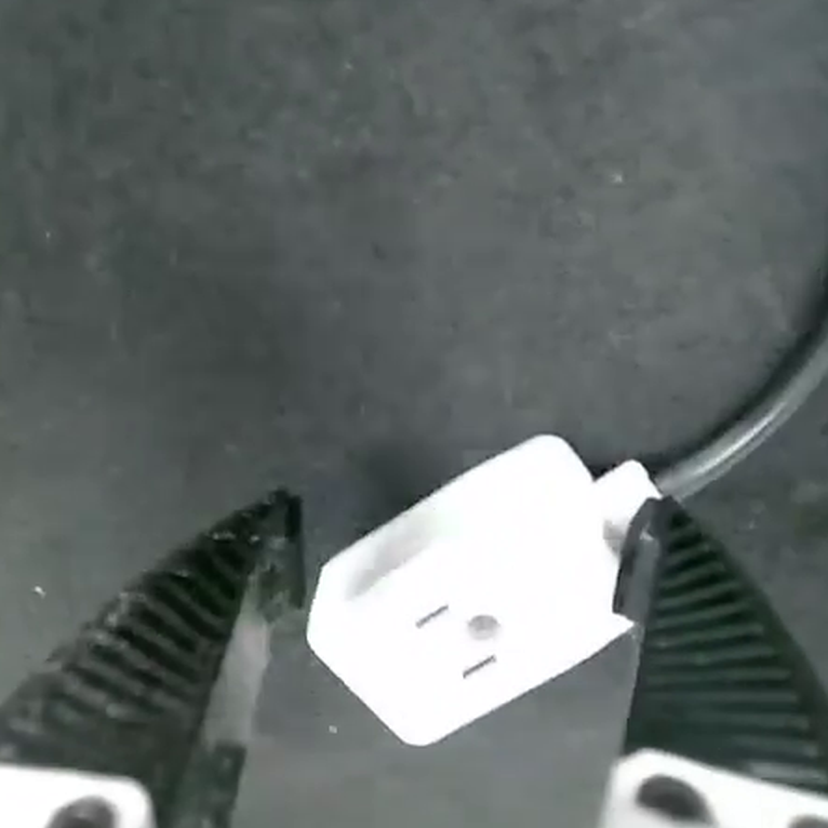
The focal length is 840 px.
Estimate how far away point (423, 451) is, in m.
0.134
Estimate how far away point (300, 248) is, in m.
0.118
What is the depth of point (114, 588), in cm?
15.8
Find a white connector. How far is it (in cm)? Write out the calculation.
Position in the image: (479, 596)
Edges: (436, 494), (552, 676)
Apparent size = sqrt((552 - 436)^2 + (676 - 494)^2) = 216 px
True size: about 3.7 cm
Distance from the camera = focal length * true size / apparent size = 840 * 3.7 / 216 = 14.4 cm
